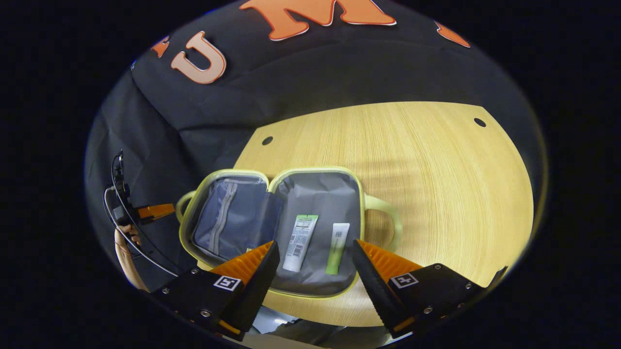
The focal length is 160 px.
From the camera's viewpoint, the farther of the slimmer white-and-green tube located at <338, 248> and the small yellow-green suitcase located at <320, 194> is the small yellow-green suitcase.
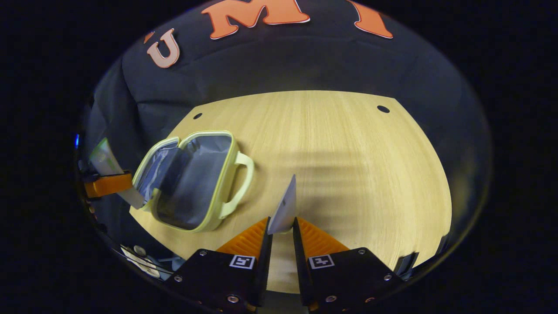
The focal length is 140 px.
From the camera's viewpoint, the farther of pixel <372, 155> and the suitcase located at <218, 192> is pixel <372, 155>.
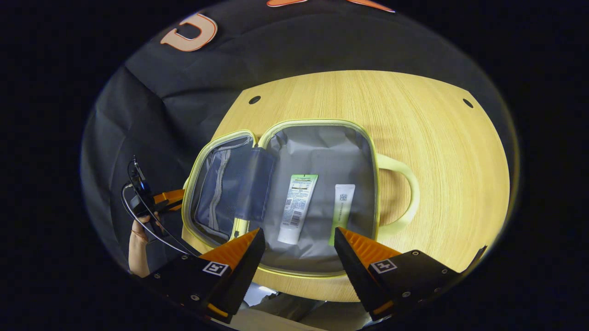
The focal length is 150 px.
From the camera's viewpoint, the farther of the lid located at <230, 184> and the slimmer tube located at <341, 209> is the lid.
